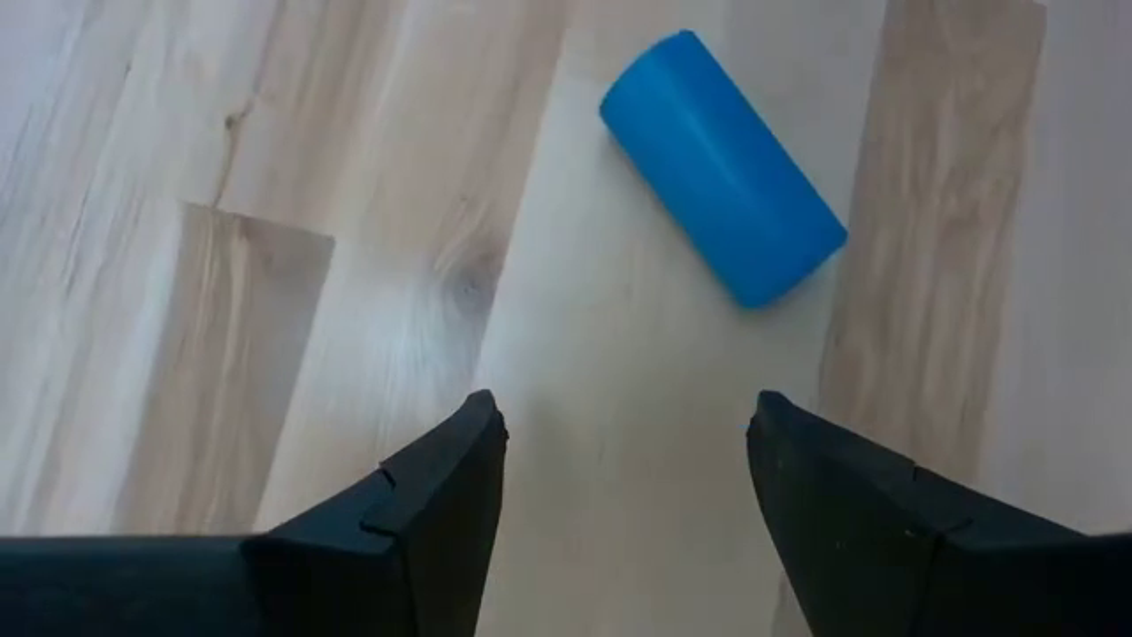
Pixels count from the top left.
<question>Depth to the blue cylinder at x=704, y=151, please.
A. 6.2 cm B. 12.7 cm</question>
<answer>B.</answer>
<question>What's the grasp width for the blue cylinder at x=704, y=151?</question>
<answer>2.8 cm.</answer>
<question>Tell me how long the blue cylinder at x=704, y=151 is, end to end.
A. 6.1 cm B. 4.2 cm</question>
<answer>A.</answer>
